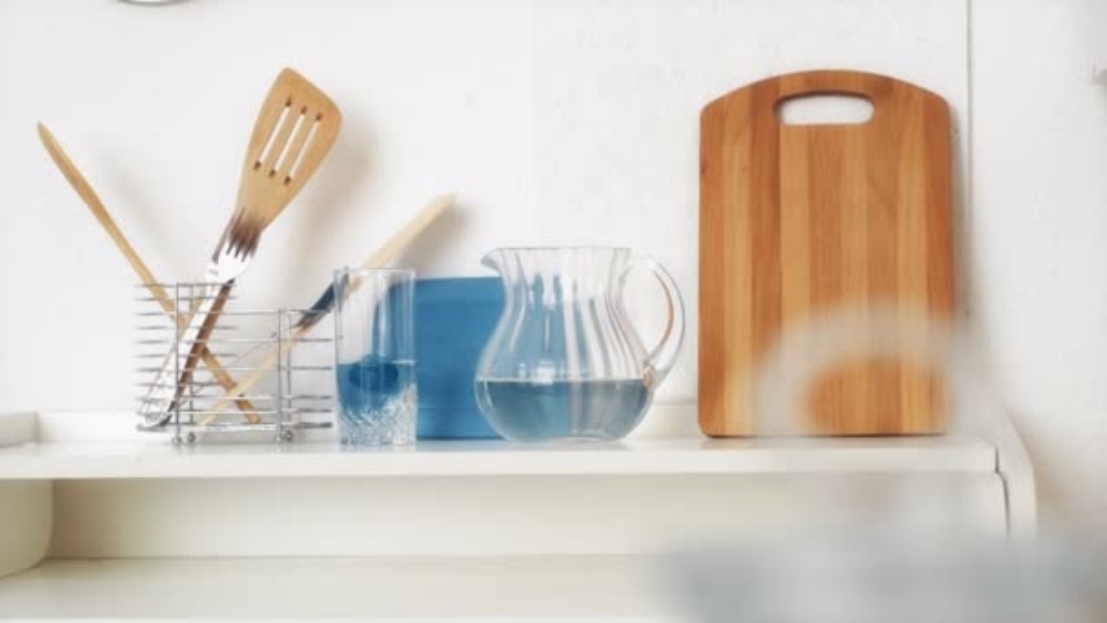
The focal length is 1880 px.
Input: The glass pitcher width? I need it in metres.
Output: 0.17 meters
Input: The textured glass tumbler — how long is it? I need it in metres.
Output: 0.15 meters
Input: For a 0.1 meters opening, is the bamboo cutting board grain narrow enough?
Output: Nope
